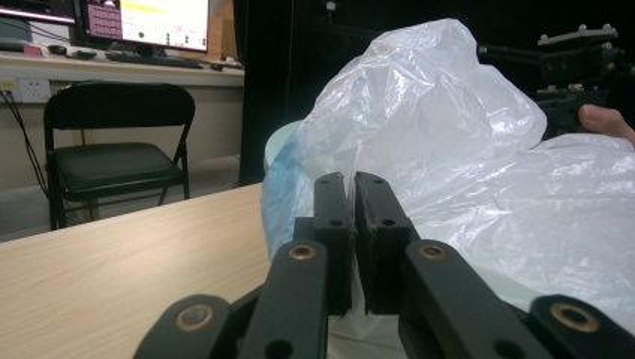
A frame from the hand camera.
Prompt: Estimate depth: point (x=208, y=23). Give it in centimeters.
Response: Around 191.1 cm.

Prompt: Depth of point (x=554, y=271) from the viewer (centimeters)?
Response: It's about 12.6 cm away.

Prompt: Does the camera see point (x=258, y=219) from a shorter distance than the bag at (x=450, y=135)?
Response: no

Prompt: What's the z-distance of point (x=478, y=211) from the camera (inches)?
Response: Looks like 5.9 in.

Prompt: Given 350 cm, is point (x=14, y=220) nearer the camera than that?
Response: yes

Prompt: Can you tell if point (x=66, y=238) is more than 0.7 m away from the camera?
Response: no

